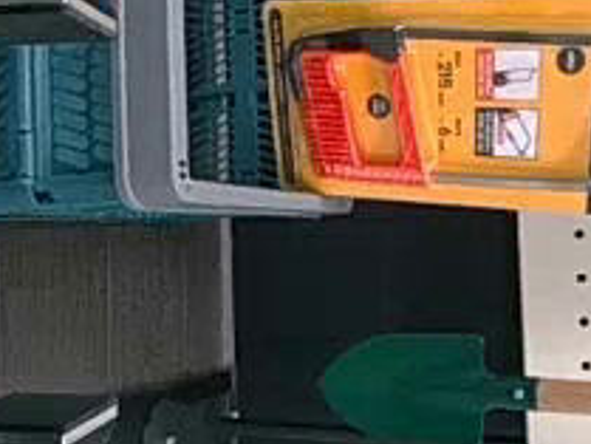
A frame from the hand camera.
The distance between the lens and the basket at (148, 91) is 27.1 centimeters.
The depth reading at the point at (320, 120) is 37.3 centimeters.
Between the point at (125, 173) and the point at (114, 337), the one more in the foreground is the point at (125, 173).
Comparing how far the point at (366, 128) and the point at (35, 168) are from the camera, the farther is the point at (366, 128).
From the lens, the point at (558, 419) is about 39.1 centimeters away.
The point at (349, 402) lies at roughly 35.8 centimeters from the camera.
